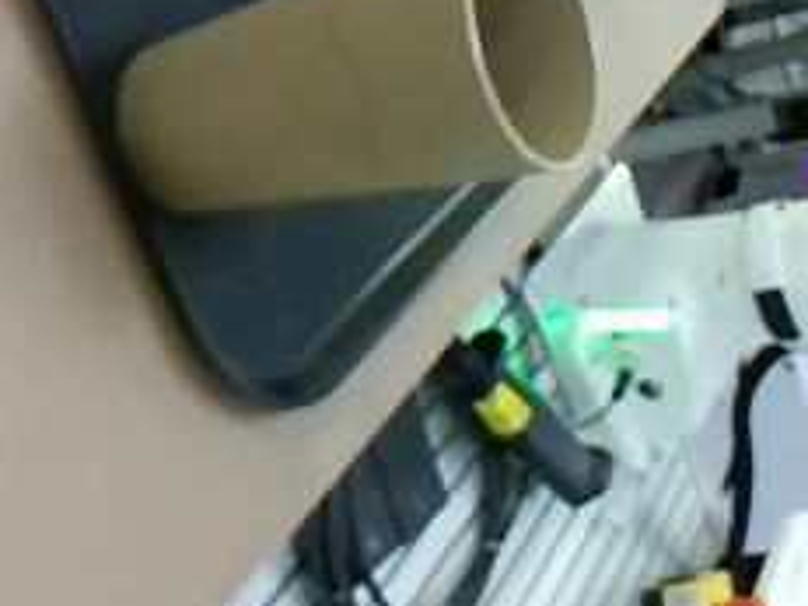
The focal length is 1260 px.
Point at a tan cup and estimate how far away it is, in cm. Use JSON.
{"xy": [428, 64], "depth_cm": 35.7}
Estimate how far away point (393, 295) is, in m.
0.547
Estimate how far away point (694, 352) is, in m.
1.126
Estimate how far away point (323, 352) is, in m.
0.506
